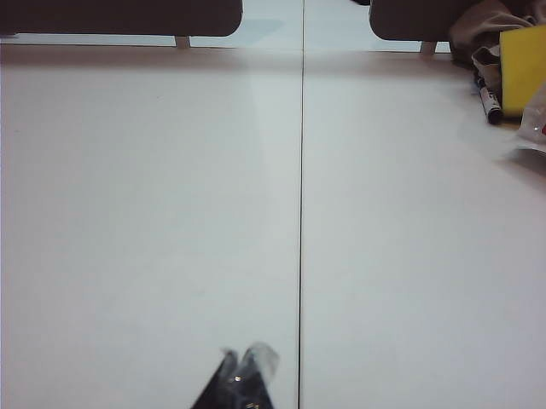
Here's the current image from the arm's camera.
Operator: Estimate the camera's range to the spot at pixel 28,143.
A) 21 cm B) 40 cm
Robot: B
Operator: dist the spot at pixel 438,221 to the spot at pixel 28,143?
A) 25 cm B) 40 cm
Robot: B
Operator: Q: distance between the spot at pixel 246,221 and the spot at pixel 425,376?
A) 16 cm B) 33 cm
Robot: A
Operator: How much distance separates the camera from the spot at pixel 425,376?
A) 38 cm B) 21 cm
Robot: B
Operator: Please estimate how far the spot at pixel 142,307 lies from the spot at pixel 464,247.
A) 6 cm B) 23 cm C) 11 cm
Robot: B
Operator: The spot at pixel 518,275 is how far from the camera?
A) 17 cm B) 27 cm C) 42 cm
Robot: B
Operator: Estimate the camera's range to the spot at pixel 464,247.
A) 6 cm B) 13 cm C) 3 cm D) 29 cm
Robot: D
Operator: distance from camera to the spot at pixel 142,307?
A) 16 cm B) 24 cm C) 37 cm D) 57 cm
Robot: B
